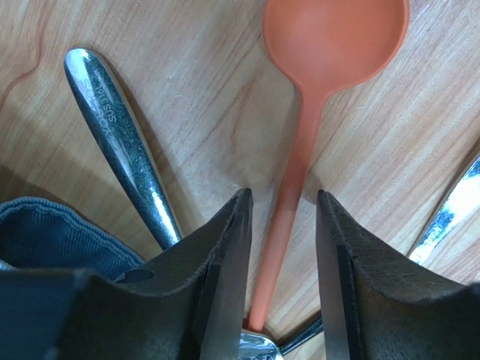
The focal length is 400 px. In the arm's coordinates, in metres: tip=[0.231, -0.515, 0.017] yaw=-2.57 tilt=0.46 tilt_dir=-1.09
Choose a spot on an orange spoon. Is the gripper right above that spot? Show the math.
Orange spoon: at (320, 42)
Where the gripper would land: (284, 199)
Gap right in the image ≈ 0.011 m
Gap up in the image ≈ 0.057 m
Image right, in the arm's axes = (cos(yaw), sin(yaw)) = (cos(-2.57), sin(-2.57)) = (-0.841, -0.541)
Image up, in the arm's axes = (-sin(yaw), cos(yaw)) = (0.541, -0.841)
Move = gap right · image right + gap up · image up = 0.011 · (-0.841, -0.541) + 0.057 · (0.541, -0.841) = (0.022, -0.054) m
Goal = tip + move = (0.231, -0.515) + (0.022, -0.054) = (0.253, -0.569) m
Distance to move = √(0.022² + (-0.054)²) = 0.058 m
Lined up (within 0.02 m)? 0.058 ≥ 0.02, so no
